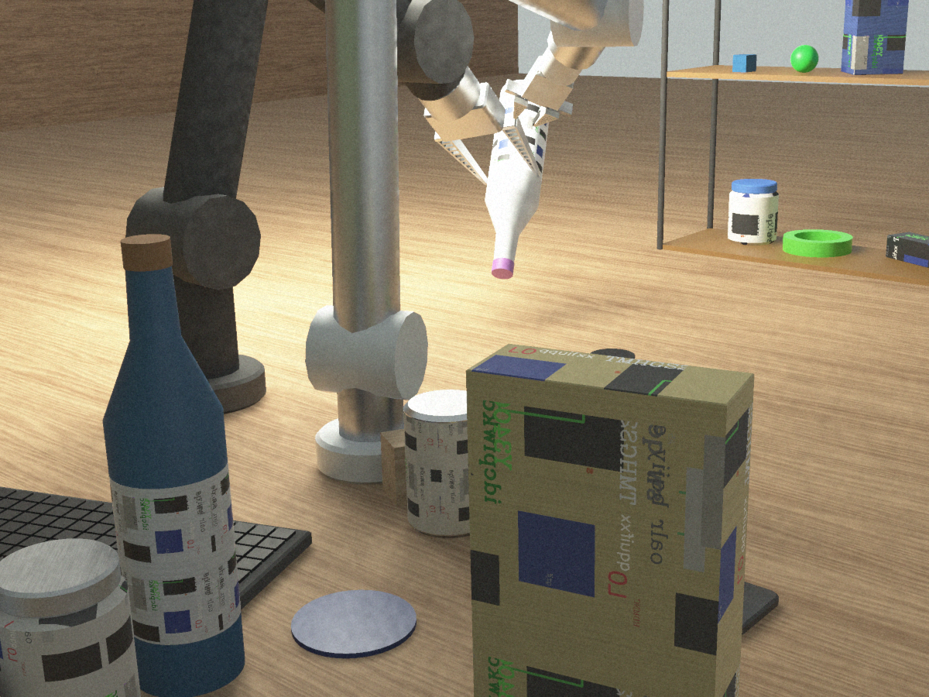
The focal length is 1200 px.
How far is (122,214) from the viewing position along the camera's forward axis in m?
2.53

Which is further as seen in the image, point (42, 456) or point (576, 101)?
point (576, 101)

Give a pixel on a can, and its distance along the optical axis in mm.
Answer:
[437,463], 986 mm

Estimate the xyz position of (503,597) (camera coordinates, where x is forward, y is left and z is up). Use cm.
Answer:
(73.9, -2.4, -15.4)

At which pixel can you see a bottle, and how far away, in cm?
(513,186), 165.0 cm

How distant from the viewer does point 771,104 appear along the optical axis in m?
4.38

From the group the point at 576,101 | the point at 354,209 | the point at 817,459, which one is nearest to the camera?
the point at 354,209

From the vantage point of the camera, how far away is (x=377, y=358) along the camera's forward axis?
3.578ft

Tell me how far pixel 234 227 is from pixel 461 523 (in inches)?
18.43

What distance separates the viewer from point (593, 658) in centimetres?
72.1

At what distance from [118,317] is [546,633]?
115.4 cm

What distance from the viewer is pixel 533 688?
0.75 metres

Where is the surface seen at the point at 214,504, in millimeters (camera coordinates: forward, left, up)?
(769, 161, -100)

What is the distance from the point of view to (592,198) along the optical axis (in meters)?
2.58

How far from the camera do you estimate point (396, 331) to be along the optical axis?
1091mm

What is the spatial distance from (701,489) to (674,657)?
0.11 m

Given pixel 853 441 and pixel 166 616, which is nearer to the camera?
pixel 166 616

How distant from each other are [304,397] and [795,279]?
2.807ft

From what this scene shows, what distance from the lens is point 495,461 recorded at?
0.71m
